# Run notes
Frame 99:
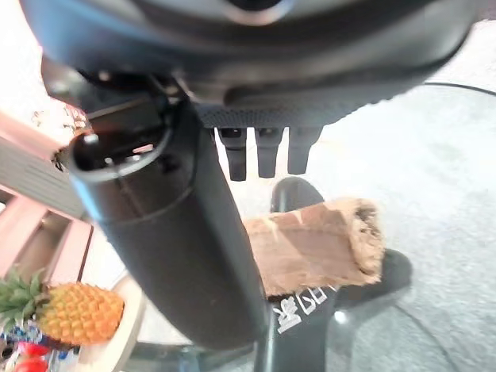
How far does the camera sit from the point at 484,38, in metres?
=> 0.634 m
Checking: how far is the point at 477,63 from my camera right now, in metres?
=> 0.618 m
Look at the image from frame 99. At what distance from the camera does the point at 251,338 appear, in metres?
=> 0.097 m
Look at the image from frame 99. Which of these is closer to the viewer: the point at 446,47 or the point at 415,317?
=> the point at 446,47
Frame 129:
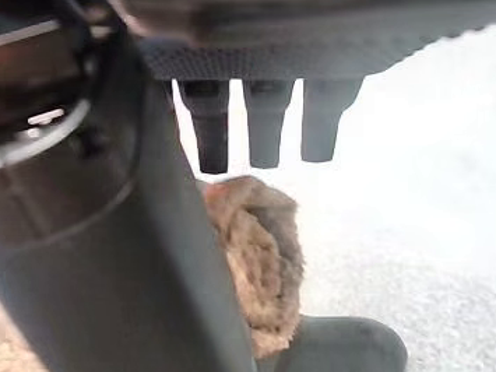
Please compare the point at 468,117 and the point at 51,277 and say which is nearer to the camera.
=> the point at 51,277
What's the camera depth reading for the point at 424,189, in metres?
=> 0.592 m
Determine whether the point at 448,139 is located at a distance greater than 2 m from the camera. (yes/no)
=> no
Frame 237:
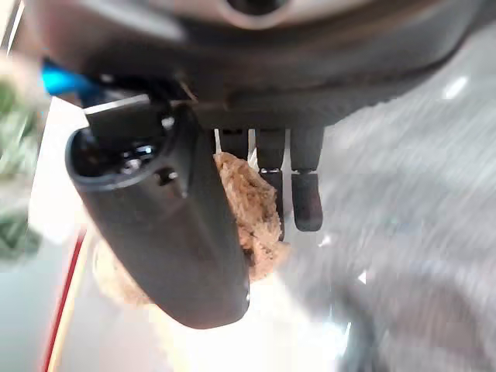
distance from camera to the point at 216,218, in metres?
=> 0.071 m
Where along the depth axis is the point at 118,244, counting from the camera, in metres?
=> 0.063 m
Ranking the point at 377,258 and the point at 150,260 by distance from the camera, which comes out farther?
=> the point at 377,258
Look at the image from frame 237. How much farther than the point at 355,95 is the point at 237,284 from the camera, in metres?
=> 0.030 m
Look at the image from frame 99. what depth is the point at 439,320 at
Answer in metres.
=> 0.386 m
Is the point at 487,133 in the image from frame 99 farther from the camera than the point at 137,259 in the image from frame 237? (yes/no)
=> yes
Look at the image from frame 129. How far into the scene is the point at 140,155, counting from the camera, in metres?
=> 0.061 m
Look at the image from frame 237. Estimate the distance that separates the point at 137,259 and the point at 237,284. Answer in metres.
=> 0.038 m
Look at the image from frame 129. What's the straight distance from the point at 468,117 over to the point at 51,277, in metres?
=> 0.682 m
